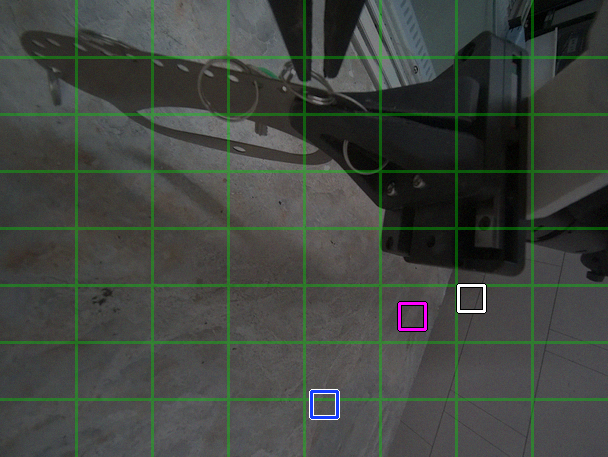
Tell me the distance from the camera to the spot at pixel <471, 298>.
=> ~555 millimeters.
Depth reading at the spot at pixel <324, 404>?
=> ~346 millimeters.
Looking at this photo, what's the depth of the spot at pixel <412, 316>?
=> ~461 millimeters.
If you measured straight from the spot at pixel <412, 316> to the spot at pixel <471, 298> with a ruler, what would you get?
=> ~200 millimeters.
